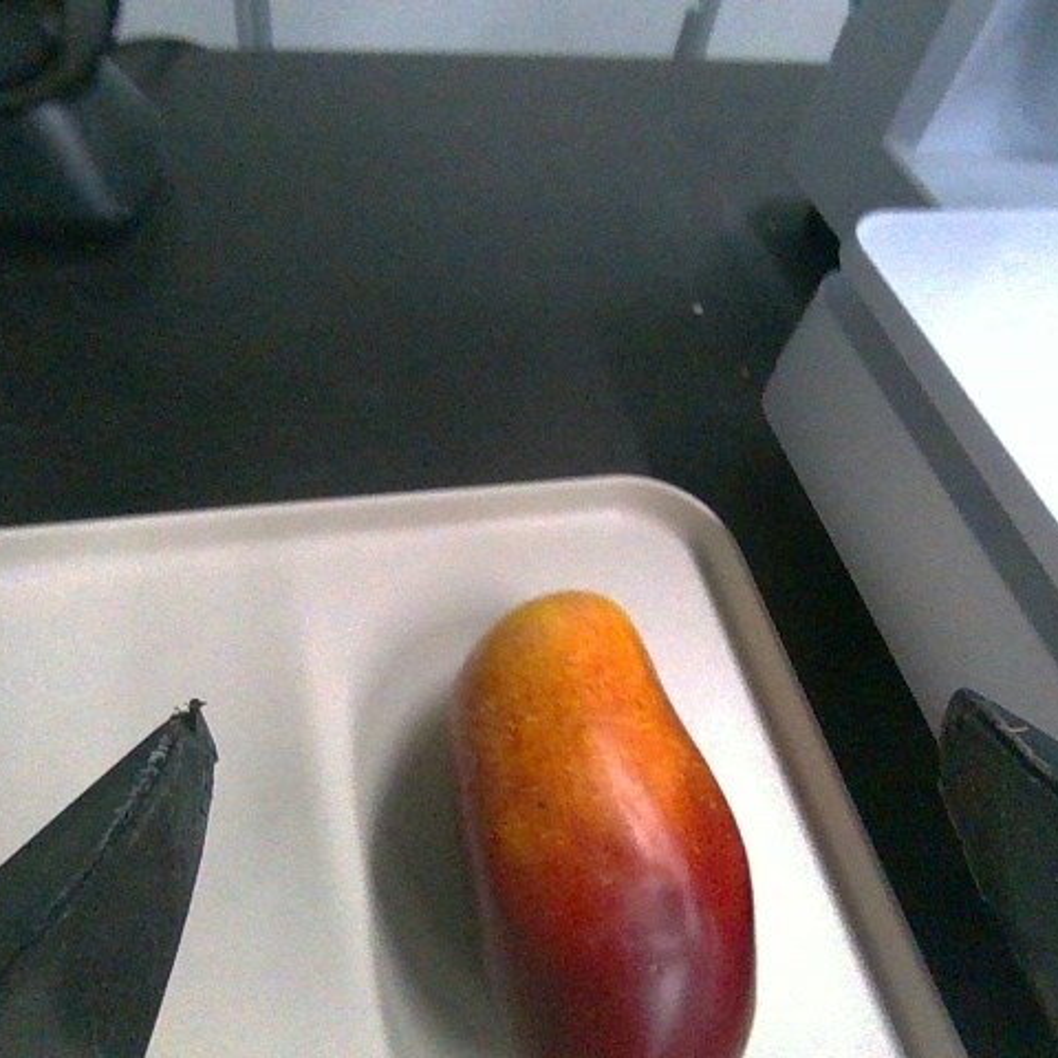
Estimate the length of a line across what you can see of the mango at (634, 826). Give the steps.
True size ≈ 5.5 cm
Opposite edges: (472, 858), (729, 809)
Size in pixels = sqrt((729 - 472)^2 + (858 - 809)^2) = 262 px
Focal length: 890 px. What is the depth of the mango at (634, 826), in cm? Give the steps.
Depth = focal length * true size / size in pixels = 890 * 5.5 / 262 = 18.7 cm
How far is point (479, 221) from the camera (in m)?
0.40
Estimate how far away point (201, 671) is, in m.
0.25
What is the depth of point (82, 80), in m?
0.32
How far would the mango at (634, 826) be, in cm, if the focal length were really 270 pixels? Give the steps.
Depth = focal length * true size / size in pixels = 270 * 5.5 / 262 = 5.7 cm
